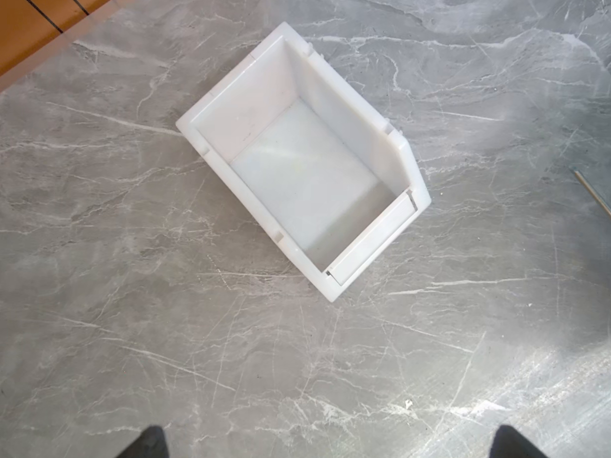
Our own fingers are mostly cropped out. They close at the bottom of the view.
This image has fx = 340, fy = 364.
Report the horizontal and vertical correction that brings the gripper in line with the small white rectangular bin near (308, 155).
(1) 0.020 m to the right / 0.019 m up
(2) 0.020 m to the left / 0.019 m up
2
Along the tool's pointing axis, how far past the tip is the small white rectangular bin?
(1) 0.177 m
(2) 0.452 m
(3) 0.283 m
3
